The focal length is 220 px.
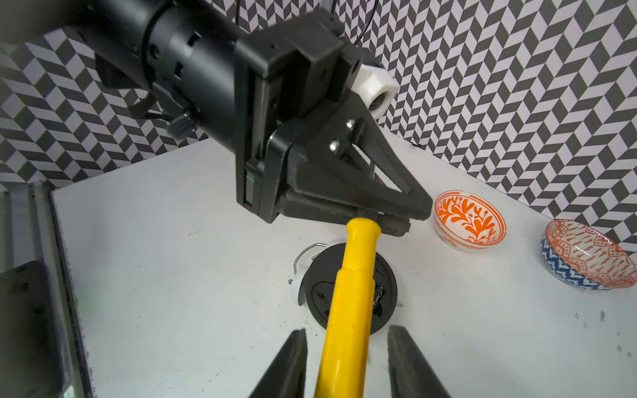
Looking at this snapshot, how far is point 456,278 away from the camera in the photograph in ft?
1.157

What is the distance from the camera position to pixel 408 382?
6.5 centimetres

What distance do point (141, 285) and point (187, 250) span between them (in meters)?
0.068

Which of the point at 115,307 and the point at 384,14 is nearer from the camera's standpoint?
the point at 115,307

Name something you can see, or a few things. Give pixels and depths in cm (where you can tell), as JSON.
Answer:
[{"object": "yellow-handled screwdriver", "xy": [355, 275]}, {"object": "round white twin-bell alarm clock", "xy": [317, 275], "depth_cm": 27.8}]

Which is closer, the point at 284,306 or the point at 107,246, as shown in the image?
the point at 284,306

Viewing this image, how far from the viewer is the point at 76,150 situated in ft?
1.356

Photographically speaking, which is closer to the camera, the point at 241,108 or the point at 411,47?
the point at 241,108

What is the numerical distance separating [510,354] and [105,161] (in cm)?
75.9

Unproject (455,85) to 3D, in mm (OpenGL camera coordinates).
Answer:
(261, 245, -478)

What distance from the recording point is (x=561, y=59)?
1.184 feet

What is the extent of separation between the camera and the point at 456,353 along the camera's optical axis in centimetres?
28.2

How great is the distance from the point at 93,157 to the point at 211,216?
10.86 inches

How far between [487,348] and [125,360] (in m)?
0.440

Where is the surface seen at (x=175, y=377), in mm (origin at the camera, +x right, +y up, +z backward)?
(-177, -176, -247)

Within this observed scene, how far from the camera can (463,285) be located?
34.6cm

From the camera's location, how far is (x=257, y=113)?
0.290ft

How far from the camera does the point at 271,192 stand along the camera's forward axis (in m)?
0.111
